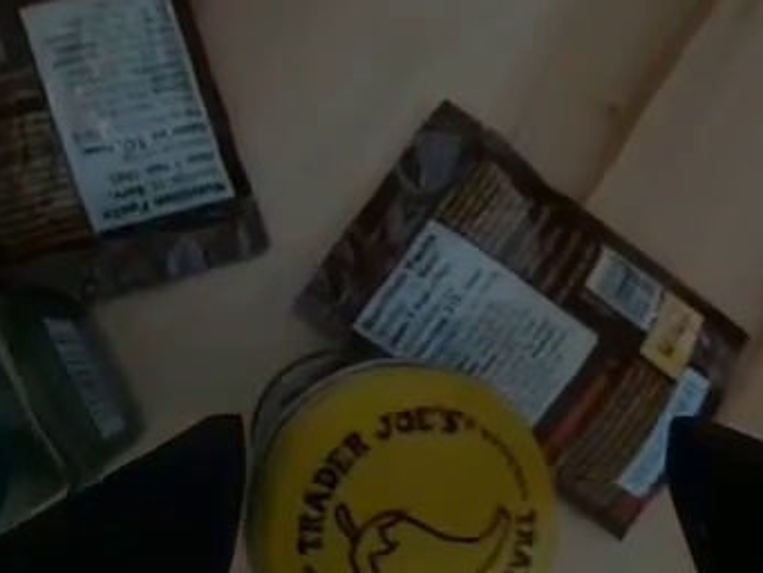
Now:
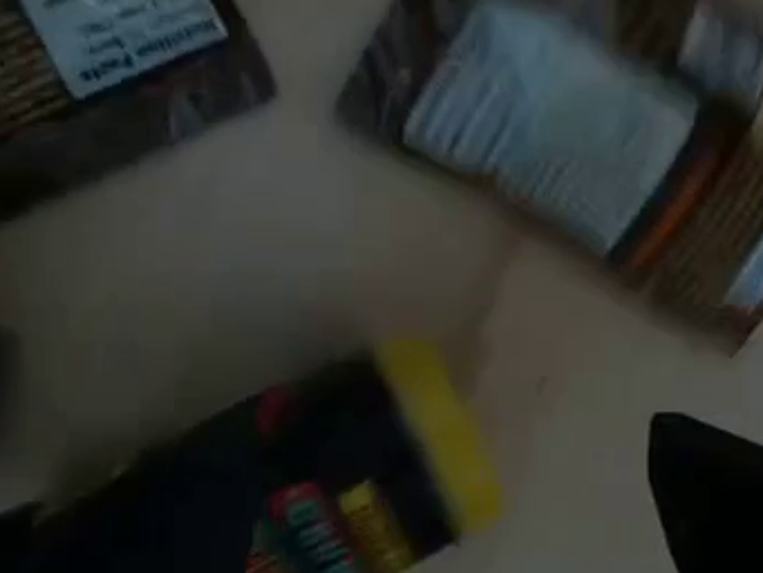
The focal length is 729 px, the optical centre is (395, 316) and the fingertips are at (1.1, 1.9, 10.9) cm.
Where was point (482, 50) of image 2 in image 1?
[425, 265]
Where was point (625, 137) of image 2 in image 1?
[536, 349]
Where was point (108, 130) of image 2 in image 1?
[119, 261]
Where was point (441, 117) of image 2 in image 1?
[388, 314]
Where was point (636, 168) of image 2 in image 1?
[549, 371]
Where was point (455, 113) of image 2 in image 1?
[400, 311]
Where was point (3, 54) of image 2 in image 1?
[38, 188]
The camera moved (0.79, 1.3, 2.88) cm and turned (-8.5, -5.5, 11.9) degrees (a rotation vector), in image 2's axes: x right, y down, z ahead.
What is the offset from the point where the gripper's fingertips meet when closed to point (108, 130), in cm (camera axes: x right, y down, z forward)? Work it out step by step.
Same point in image 1: (119, 261)
Lens distortion: small
With the camera's turn undone = (119, 261) rotated by (8.5, 5.5, -11.9) degrees = (176, 205)
Shift in y = 205 − 130 = 75 px
Pixels from centre = 205 − 316 = -111 px
Depth = (focal length × move down − pixels from centre × move ahead) / shift = (729 × 1.3 − (-111) × 2.88) / 75 = (947.7 − (-319.68)) / 75 = 1267.38 / 75 = 16.9 cm
Right of the camera = (x − centre x) × depth / focal length = (108 − 395) × 16.9 / 729 = -6.7 cm
Down from the camera = (y − centre y) × depth / focal length = (130 − 316) × 16.9 / 729 = -4.3 cm
Offset = (right, down, depth) − fingertips = (-6.7, -4.3, 16.9) − (1.1, 1.9, 10.9) = (-7.8, -6.2, 6.0) cm
If I closed now, would that point be between the fingertips? no
